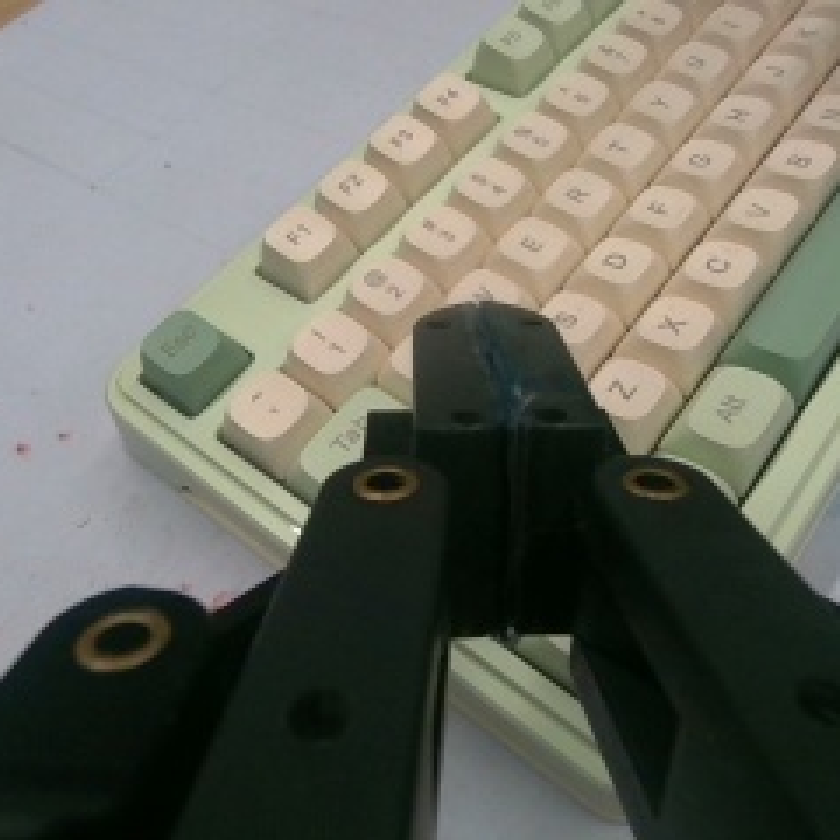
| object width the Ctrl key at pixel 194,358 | 1.9 cm |
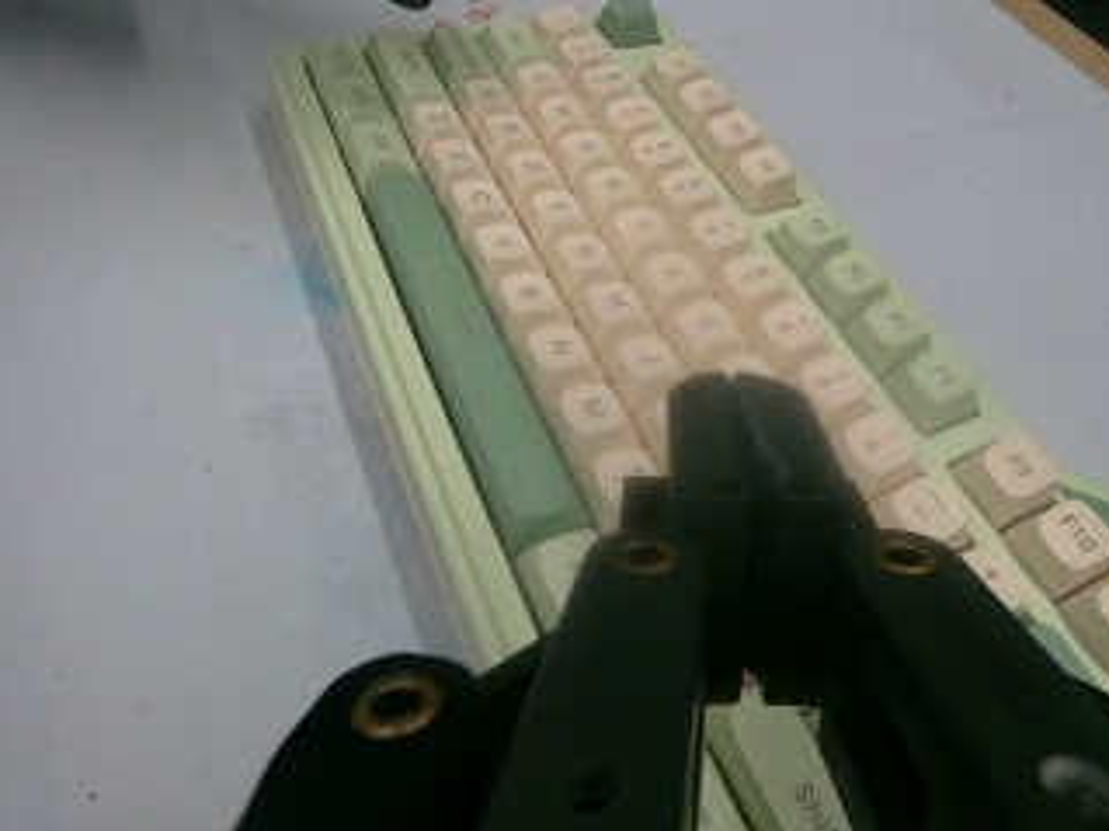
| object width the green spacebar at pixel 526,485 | 1.7 cm |
